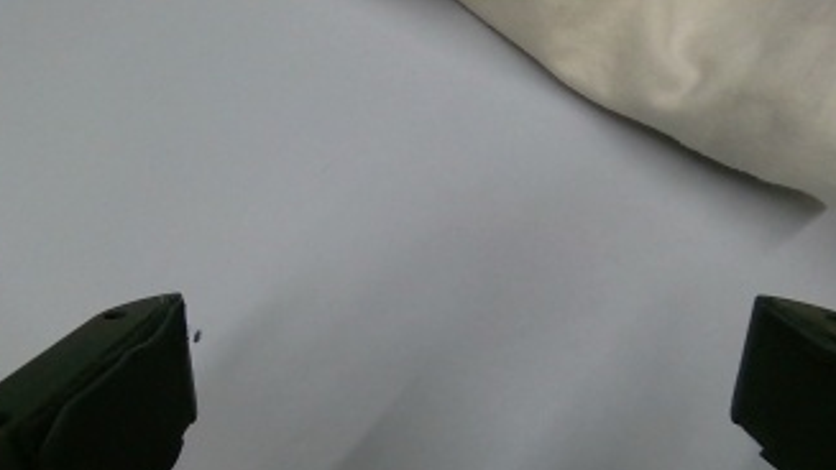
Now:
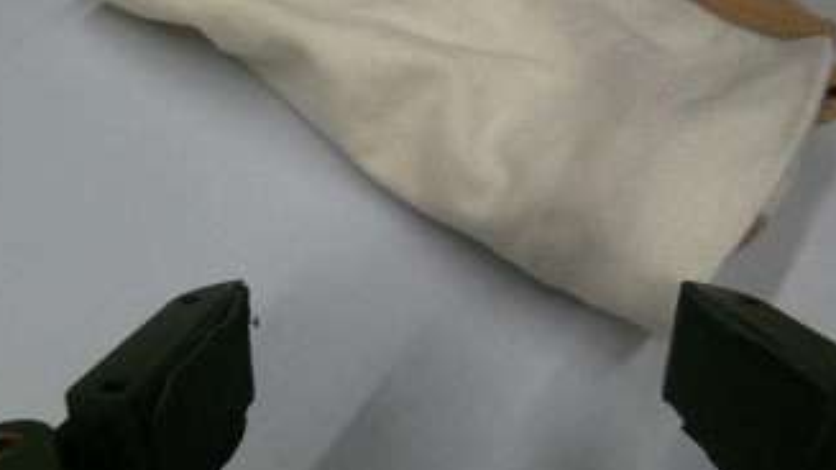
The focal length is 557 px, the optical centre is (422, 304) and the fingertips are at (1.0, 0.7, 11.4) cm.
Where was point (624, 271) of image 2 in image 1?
[810, 144]
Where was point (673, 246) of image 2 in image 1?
out of view
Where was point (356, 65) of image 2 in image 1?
out of view
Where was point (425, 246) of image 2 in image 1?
[602, 145]
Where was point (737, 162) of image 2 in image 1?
out of view
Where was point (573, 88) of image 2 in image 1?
[753, 7]
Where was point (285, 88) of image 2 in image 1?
[479, 1]
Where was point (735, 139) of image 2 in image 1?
out of view
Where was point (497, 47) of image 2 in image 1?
out of view
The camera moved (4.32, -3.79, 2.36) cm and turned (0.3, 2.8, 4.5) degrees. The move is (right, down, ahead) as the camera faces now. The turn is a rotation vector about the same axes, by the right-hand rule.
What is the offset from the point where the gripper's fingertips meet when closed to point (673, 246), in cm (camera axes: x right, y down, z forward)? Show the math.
Match in image 1: out of view, so can't triangulate
Estimated depth ~ 12.2 cm
Right of the camera = (x - centre x) * depth / focal length = (673 - 422) * 12.2 / 557 = 5.5 cm
Down from the camera = (y - centre y) * depth / focal length = (246 - 304) * 12.2 / 557 = -1.3 cm
From the fingertips = (right, down, depth) - fingertips = (5.5, -1.3, 12.2) - (1.0, 0.7, 11.4) = (4.5, -2.0, 0.8) cm
Between the fingers? maybe
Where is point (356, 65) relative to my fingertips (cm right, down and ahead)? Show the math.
Match in image 1: out of view, so can't triangulate
Estimated depth ~ 14.6 cm
Right of the camera = (x - centre x) * depth / focal length = (356 - 422) * 14.6 / 557 = -1.7 cm
Down from the camera = (y - centre y) * depth / focal length = (65 - 304) * 14.6 / 557 = -6.3 cm
From the fingertips = (right, down, depth) - fingertips = (-1.7, -6.3, 14.6) - (1.0, 0.7, 11.4) = (-2.7, -7.0, 3.2) cm
Between the fingers? no
